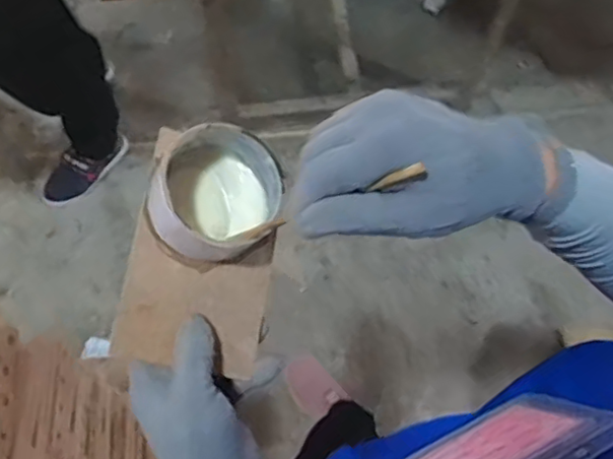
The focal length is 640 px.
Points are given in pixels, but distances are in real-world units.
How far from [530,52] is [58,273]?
1.353 m

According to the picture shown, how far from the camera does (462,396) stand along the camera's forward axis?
1.413m

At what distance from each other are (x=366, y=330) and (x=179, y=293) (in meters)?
1.045

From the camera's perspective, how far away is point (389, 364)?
142.1 cm

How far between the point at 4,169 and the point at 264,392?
76.1cm

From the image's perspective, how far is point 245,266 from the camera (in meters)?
0.447

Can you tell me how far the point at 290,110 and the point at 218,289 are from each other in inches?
45.41

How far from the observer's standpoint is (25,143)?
1583 millimetres

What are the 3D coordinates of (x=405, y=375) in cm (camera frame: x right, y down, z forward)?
(22.0, 32.5, 141.9)

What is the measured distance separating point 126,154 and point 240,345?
47.79 inches

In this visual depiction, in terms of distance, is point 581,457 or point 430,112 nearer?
point 581,457

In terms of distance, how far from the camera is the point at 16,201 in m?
1.480

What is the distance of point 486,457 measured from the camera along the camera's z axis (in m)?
0.272

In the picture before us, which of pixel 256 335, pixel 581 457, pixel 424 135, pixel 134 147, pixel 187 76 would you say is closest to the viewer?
pixel 581 457

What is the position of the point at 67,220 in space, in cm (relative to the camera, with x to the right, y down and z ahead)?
(-56.2, -2.0, 148.3)

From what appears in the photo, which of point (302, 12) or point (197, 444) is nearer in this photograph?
point (197, 444)

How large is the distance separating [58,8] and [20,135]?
42.2cm

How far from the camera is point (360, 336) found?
142.7cm

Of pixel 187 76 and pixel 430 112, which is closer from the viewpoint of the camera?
pixel 430 112

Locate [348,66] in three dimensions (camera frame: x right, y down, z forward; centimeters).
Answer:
(10.5, -40.5, 158.5)

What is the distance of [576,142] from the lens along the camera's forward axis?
5.827 ft

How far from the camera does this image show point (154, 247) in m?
0.425

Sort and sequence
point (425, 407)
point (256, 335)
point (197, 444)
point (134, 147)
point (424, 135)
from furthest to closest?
point (134, 147) → point (425, 407) → point (256, 335) → point (197, 444) → point (424, 135)
